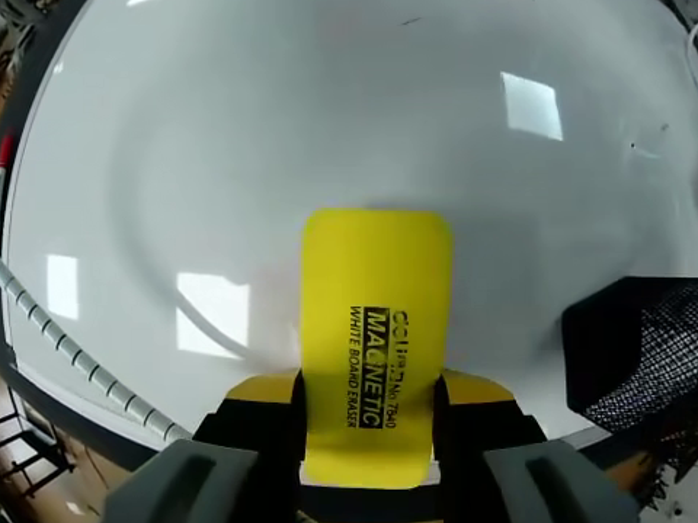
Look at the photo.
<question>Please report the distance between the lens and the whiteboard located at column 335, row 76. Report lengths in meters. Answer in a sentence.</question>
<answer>From the viewpoint of this photo, the whiteboard located at column 335, row 76 is 0.142m away.</answer>
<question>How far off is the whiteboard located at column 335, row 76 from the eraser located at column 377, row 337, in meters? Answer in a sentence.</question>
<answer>A string stretched from the eraser located at column 377, row 337 to the whiteboard located at column 335, row 76 would measure 0.133m.</answer>
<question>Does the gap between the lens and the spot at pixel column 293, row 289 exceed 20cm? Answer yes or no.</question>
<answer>no</answer>
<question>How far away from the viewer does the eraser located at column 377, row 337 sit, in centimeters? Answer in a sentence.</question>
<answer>The range from the camera to the eraser located at column 377, row 337 is 9.0cm.</answer>
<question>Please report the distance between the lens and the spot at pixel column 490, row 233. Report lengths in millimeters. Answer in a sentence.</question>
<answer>Looking through the camera, the spot at pixel column 490, row 233 is about 141mm away.</answer>
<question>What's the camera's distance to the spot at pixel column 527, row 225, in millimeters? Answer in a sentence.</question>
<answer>The camera is separated from the spot at pixel column 527, row 225 by 142mm.</answer>
